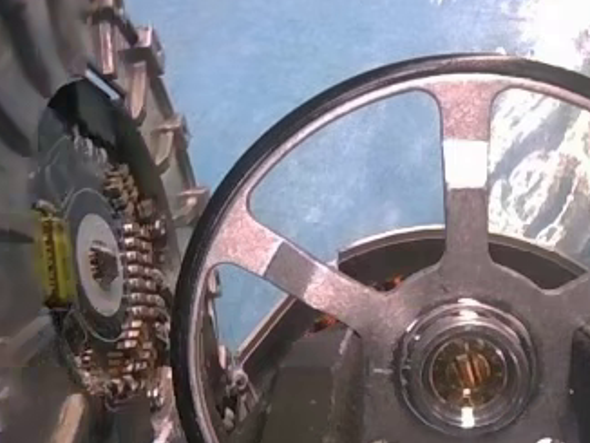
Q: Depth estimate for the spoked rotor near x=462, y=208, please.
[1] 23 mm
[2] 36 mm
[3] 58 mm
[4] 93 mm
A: 4
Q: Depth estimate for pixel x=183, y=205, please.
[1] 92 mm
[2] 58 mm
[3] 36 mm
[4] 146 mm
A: 4
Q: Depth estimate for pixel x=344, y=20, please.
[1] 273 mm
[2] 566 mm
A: 1
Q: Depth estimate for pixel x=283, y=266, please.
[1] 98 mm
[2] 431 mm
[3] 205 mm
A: 1
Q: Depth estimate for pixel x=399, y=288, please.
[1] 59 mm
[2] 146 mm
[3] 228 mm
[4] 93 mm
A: 4
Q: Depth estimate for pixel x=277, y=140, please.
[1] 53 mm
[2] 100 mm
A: 2
